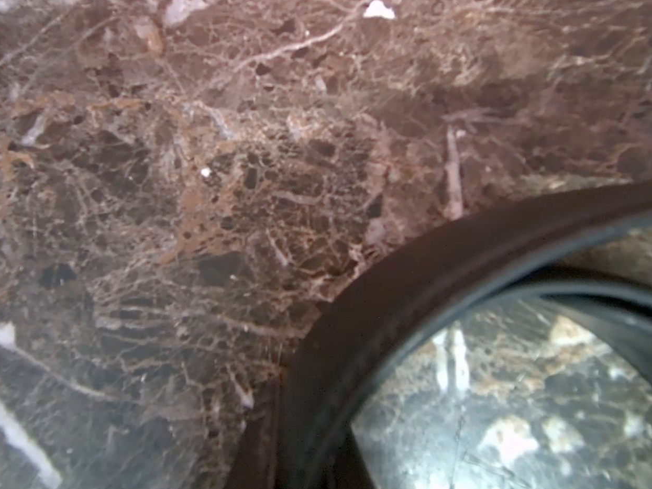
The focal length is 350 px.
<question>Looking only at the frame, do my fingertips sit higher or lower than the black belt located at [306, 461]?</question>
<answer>higher</answer>
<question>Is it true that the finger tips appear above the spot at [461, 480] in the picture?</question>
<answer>yes</answer>
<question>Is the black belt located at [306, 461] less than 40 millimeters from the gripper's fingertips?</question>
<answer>yes</answer>
